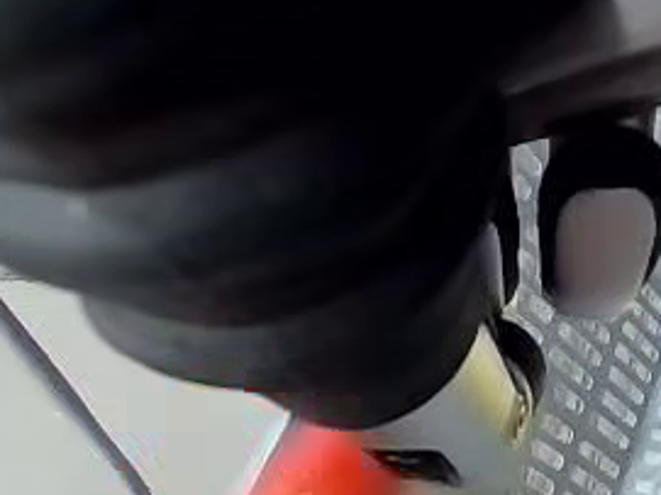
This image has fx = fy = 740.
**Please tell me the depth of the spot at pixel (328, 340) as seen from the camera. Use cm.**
Approximately 7.7 centimetres

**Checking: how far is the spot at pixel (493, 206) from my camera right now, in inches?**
Approximately 3.2 inches

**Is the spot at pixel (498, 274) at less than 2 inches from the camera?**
No

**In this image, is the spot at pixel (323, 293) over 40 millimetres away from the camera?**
Yes

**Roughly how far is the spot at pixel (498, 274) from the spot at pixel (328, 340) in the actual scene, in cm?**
Approximately 2.5 centimetres

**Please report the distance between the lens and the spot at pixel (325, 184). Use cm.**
Approximately 6.2 centimetres

